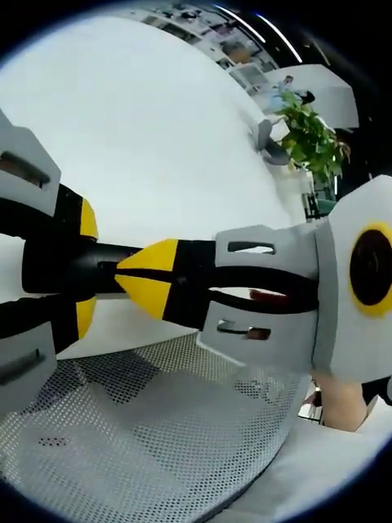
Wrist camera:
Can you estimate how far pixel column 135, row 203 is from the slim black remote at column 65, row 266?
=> ~8.9 centimeters
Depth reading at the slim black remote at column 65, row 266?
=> ~9.5 centimeters
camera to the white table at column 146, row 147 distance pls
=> ~15.5 centimeters
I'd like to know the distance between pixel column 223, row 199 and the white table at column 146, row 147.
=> ~14.4 centimeters
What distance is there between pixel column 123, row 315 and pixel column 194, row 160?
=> ~21.6 centimeters
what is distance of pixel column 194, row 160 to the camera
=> ~20.7 centimeters
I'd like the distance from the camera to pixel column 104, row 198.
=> ~13.0 centimeters
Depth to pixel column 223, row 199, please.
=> ~24.9 centimeters
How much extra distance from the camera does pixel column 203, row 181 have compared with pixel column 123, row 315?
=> ~7.5 centimeters
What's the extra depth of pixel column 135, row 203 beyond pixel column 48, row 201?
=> ~10.0 centimeters
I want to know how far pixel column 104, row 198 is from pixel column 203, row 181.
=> ~14.4 centimeters
